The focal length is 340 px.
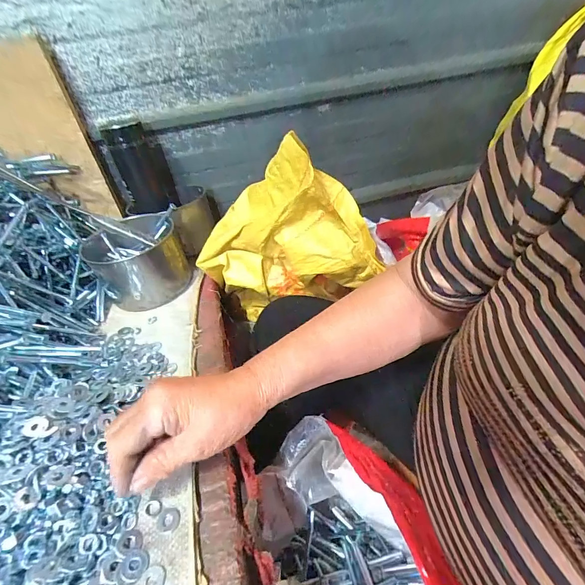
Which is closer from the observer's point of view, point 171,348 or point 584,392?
point 584,392

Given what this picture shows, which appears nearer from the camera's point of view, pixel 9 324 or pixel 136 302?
pixel 9 324

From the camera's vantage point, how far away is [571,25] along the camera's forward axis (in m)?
0.56

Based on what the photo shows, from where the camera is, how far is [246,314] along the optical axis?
0.63 metres

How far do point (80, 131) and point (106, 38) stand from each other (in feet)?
0.44

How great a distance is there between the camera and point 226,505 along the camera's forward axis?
0.928 feet

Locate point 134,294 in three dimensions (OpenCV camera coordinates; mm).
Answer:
(-232, 3, 496)

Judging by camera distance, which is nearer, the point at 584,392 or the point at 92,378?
the point at 584,392

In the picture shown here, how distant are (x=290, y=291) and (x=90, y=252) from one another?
308mm

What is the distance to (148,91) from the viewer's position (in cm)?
52.9

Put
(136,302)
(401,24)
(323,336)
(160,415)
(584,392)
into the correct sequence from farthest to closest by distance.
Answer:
(401,24) > (136,302) > (323,336) > (160,415) > (584,392)

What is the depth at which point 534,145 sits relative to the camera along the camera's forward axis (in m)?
0.20

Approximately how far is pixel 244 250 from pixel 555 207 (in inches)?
15.76

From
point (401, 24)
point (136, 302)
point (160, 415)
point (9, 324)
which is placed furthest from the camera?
point (401, 24)

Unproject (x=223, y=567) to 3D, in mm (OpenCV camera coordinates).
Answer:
(-51, 204, 250)

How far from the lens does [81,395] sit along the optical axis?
1.207 ft

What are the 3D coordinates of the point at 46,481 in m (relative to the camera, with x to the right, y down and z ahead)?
(-0.203, 0.156, 0.279)

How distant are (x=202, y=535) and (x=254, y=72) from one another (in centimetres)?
62.6

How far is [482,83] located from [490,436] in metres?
0.68

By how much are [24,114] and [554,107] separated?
62.9 cm

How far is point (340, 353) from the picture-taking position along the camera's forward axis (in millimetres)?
324

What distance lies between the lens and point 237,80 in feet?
1.81

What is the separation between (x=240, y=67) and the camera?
0.54 m
